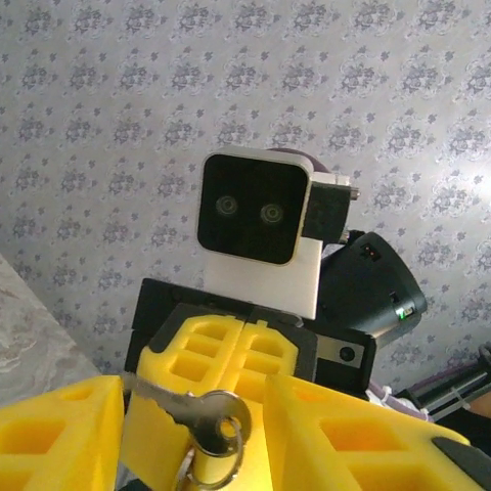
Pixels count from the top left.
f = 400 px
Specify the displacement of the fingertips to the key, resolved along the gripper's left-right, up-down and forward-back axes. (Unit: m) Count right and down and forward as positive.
[0.003, 0.005, -0.001]
